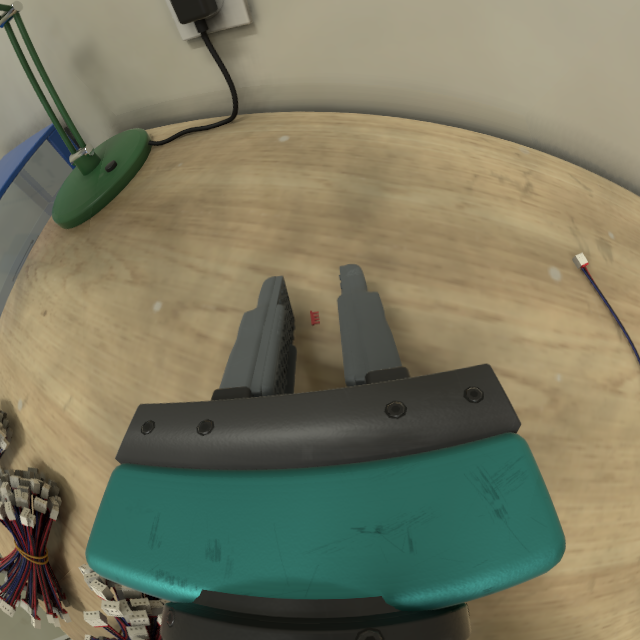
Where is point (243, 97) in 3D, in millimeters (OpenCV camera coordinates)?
(-88, -255, 273)

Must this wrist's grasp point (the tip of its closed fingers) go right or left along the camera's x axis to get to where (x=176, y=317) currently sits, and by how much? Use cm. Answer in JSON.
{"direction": "left", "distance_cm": 9.7}

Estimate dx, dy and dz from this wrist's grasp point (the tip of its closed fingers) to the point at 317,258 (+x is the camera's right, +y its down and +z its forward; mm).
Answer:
(0, -27, 40)

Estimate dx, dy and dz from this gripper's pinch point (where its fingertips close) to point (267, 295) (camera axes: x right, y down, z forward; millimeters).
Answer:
(-21, 2, -23)

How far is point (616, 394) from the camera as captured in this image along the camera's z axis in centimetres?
12.8

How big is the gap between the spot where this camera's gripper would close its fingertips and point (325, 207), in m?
0.09

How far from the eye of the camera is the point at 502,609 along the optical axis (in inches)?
3.70

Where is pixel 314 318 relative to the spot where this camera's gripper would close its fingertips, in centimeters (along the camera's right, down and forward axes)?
(-0.1, 1.2, 2.4)

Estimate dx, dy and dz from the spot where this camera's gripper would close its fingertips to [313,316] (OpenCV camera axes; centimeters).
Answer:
(-0.2, 1.1, 2.4)

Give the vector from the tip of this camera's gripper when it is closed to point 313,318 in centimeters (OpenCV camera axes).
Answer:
(-0.2, 1.2, 2.3)

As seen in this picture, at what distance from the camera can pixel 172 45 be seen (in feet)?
0.67

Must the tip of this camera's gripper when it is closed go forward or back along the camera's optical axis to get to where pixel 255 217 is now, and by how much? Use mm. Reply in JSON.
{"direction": "forward", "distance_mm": 62}

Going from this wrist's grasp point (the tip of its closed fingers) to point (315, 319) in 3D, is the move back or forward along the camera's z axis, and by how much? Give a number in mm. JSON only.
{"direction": "forward", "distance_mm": 23}

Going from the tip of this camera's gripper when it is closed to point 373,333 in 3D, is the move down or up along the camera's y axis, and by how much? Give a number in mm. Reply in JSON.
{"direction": "down", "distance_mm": 17}

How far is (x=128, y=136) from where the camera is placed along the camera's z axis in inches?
11.42

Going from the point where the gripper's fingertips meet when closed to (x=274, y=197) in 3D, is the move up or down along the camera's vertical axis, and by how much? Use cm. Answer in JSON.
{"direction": "up", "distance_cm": 8.2}

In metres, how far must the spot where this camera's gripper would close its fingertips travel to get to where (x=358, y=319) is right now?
0.05
